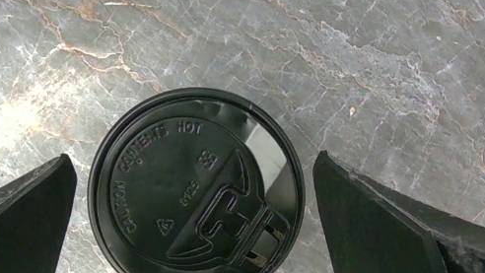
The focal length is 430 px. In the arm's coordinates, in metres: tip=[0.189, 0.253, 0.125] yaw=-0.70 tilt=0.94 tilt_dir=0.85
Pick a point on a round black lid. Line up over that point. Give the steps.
Round black lid: pixel (195, 195)
Spot straight below the gripper: (193, 165)
Offset right in the image ≈ 0.001 m
Offset up in the image ≈ -0.010 m
Image right, in the arm's axes = (cos(yaw), sin(yaw)) = (cos(-0.70), sin(-0.70)) = (0.765, -0.644)
Image up, in the arm's axes = (-sin(yaw), cos(yaw)) = (0.644, 0.765)
Move = offset right · image right + offset up · image up = 0.001 · (0.765, -0.644) + (-0.010) · (0.644, 0.765) = (-0.006, -0.008) m
Target = tip + move = (0.189, 0.253) + (-0.006, -0.008) = (0.183, 0.245) m
Distance to move = √((-0.006)² + (-0.008)²) = 0.010 m
Lined up before the move (within 0.02 m)? 0.010 < 0.02, so yes
